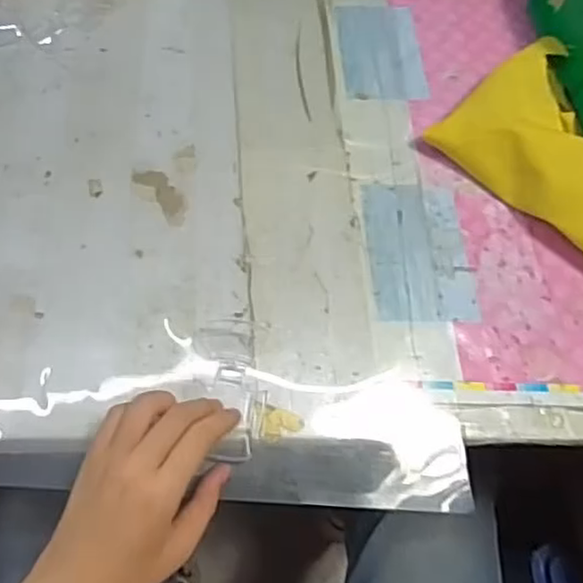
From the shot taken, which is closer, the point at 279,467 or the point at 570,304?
the point at 279,467

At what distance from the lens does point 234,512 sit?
1088 millimetres

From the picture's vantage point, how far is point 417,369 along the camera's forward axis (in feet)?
1.440

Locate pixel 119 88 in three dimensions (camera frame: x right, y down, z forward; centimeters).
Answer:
(-14.5, -17.2, 48.6)

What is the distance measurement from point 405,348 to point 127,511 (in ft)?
0.687

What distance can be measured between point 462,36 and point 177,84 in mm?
255

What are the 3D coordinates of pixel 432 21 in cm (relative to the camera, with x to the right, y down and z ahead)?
(12.3, -24.5, 55.8)

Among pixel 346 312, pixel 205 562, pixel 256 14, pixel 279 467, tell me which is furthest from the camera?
pixel 205 562

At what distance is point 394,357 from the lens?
1.446 ft

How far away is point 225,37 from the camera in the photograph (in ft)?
1.713

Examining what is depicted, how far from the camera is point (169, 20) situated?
0.522 meters

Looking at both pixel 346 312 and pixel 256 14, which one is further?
pixel 256 14

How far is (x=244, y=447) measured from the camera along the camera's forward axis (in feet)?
1.322

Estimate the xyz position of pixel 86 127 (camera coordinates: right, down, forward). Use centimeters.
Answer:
(-16.7, -13.4, 47.0)

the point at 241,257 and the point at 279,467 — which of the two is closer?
the point at 279,467

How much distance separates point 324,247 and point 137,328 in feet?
0.482

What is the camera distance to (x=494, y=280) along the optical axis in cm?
47.3

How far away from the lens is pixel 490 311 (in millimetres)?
463

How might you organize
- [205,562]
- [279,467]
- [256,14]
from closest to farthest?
[279,467], [256,14], [205,562]

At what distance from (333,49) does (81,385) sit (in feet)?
1.149

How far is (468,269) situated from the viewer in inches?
18.61

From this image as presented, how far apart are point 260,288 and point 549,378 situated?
0.634ft

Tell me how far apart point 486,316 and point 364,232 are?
0.097m
